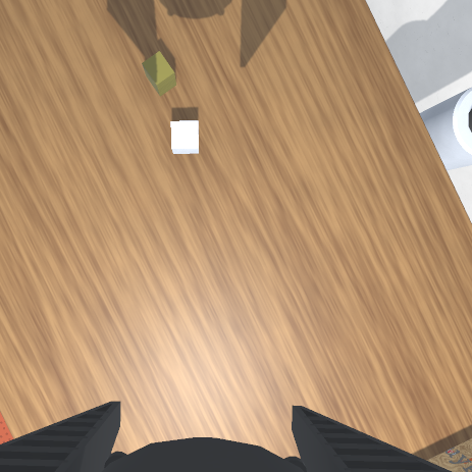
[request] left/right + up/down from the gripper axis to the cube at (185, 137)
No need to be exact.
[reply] left by 0.02 m and up by 0.17 m
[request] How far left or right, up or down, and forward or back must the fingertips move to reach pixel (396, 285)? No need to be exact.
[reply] right by 0.23 m, up by 0.00 m and forward by 0.30 m
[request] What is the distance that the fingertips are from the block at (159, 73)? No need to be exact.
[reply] ~0.35 m
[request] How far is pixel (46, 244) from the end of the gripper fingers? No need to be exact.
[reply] ~0.35 m
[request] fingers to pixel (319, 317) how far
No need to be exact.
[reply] ~0.33 m
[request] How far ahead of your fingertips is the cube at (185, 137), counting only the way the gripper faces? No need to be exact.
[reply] ~0.26 m
